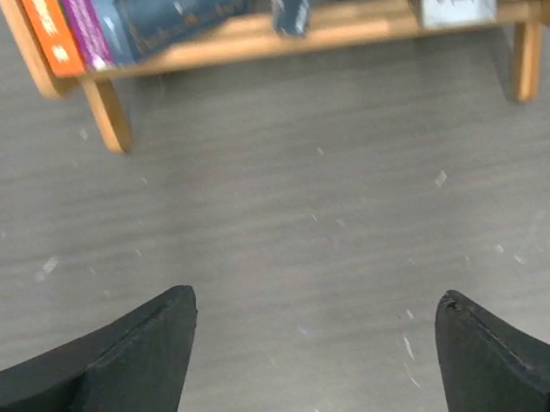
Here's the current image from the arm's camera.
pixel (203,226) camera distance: 44.3 centimetres.
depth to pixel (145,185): 46.3 centimetres.
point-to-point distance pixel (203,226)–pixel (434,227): 19.1 centimetres.
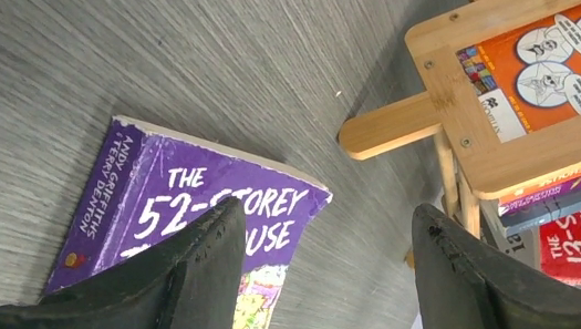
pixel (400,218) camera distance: 54.3 centimetres.
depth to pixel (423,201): 59.8 centimetres.
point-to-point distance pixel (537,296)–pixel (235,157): 15.9 centimetres.
